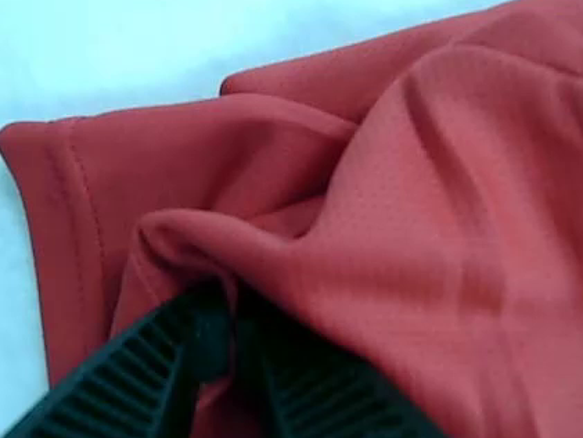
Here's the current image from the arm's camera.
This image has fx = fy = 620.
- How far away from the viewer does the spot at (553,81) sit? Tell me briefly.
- The spot at (553,81) appears at a camera distance of 127 millimeters.
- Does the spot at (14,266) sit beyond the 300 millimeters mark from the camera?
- no
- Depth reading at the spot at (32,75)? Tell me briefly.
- The spot at (32,75) is at a depth of 141 millimeters.
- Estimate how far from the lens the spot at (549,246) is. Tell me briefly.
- The distance between the lens and the spot at (549,246) is 133 millimeters.
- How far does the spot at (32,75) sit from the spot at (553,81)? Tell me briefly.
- The real-world distance between the spot at (553,81) and the spot at (32,75) is approximately 112 millimeters.
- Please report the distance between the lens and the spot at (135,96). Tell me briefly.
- The camera is separated from the spot at (135,96) by 141 millimeters.
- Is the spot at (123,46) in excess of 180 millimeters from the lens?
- no
